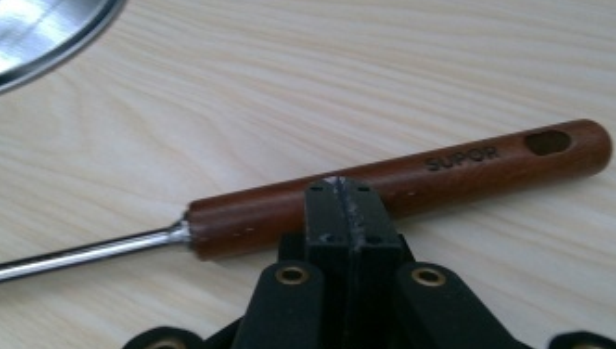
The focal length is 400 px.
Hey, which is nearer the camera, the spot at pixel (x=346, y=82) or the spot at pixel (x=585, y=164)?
The spot at pixel (x=585, y=164)
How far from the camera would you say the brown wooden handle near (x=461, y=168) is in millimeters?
Approximately 117 mm
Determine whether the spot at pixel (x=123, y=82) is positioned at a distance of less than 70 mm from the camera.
No
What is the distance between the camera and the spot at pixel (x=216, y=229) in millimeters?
Approximately 110 mm
